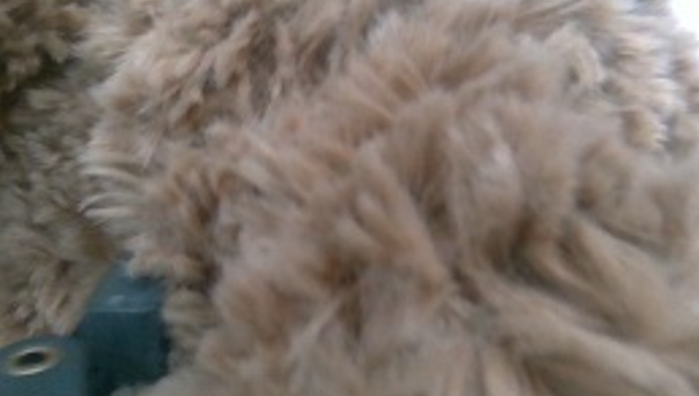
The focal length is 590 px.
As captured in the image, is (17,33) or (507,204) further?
(17,33)

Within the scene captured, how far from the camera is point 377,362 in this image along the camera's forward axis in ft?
0.22

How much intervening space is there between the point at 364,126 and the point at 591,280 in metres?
0.03

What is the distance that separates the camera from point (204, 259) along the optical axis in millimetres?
80

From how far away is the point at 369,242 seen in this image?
7.2 centimetres

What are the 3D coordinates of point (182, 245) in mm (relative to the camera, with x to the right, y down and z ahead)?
(-23, 7, 81)

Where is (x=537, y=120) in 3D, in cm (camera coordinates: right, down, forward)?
(2.4, -1.0, 7.7)

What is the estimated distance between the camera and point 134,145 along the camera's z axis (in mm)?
86

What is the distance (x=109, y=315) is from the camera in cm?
7.6

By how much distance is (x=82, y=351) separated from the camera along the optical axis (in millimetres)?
71

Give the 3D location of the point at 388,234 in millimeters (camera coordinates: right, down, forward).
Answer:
(5, 4, 72)

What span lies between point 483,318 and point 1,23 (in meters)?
0.10

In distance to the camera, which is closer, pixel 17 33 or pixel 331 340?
pixel 331 340

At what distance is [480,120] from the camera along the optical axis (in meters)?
0.08

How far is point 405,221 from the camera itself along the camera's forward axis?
72 mm

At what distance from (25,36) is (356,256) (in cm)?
8.4

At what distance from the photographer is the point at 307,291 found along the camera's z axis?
0.07 metres

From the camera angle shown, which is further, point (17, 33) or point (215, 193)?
point (17, 33)

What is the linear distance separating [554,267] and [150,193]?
0.06 m

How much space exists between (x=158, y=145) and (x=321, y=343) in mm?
38
